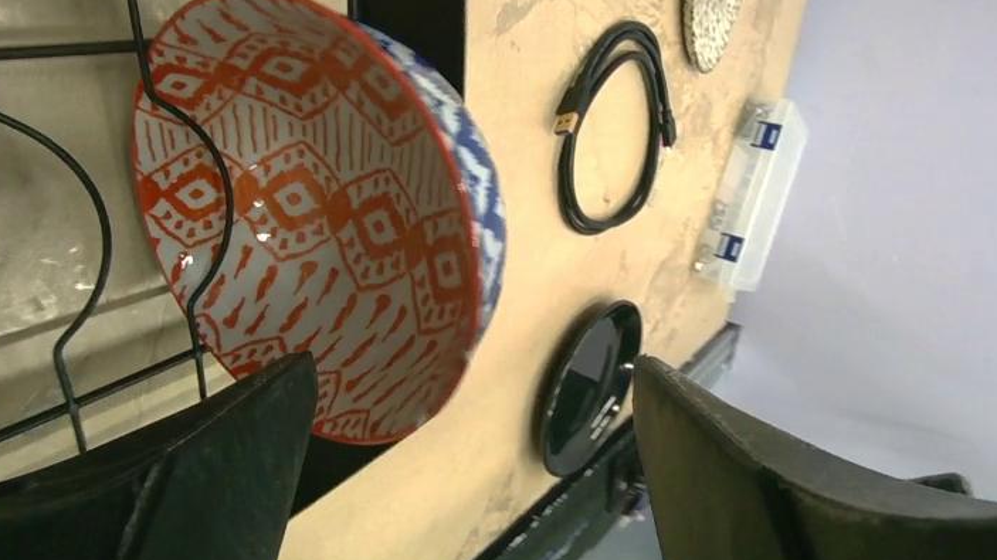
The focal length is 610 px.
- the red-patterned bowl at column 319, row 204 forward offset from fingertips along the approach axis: 4.2 cm
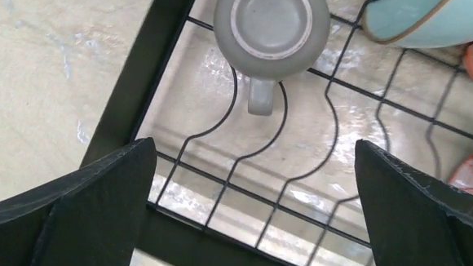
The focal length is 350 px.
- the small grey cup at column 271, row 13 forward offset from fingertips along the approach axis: 6.0 cm
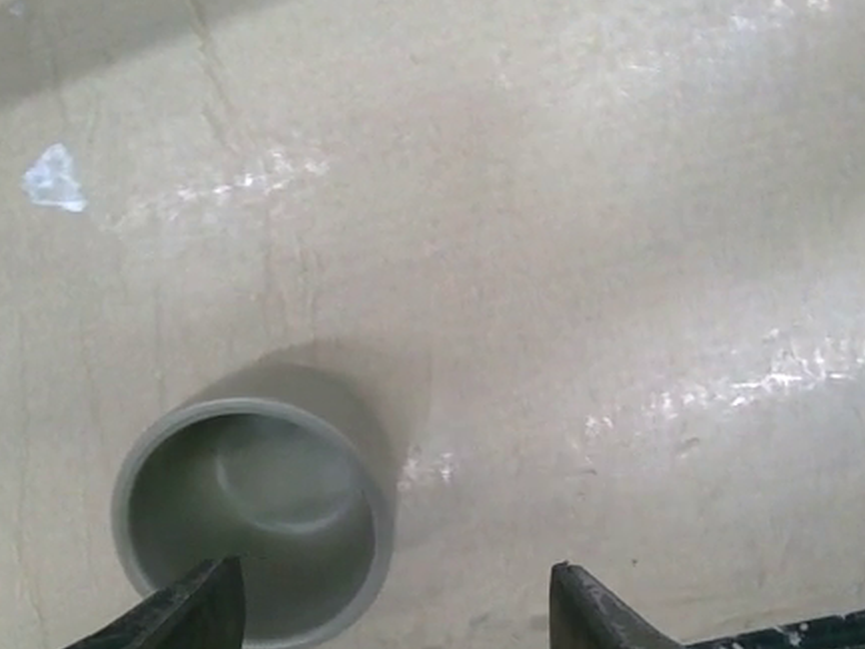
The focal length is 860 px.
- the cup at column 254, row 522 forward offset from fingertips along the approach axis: 6.8 cm
